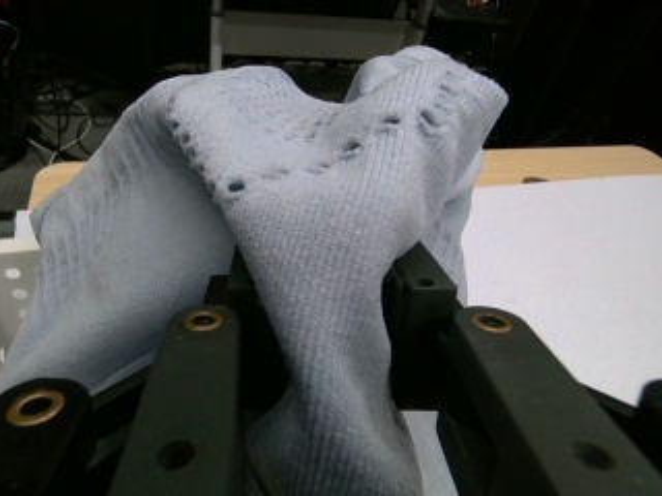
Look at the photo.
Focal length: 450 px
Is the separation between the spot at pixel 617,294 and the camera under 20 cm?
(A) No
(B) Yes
(A)
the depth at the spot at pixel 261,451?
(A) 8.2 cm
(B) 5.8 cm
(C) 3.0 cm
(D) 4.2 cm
(A)
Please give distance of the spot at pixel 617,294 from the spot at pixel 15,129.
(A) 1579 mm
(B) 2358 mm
(A)
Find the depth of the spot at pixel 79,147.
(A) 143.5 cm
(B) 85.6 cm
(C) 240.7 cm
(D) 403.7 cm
(A)
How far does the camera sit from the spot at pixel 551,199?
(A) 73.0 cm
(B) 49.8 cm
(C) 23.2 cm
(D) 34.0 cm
(B)
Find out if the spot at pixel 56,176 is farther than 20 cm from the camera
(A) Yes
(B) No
(A)
